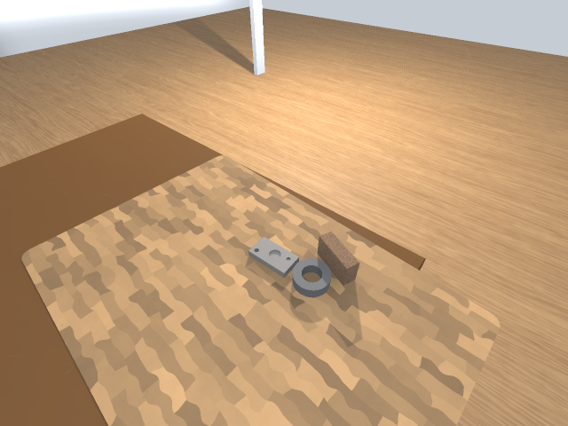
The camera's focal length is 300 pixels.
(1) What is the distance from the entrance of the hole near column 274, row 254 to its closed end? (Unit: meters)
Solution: 0.003m.
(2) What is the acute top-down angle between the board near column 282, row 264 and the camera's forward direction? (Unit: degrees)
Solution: 53 degrees.
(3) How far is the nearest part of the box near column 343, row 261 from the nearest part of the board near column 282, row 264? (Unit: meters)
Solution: 0.036m.
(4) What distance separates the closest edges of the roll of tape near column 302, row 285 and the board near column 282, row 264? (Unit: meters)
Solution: 0.007m.
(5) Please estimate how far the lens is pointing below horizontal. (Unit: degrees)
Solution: 43 degrees.
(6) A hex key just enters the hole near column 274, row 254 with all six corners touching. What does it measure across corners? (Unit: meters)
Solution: 0.021m.
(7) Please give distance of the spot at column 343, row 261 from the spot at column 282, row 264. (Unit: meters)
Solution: 0.099m.
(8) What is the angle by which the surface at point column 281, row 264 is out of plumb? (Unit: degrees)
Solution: 89 degrees.
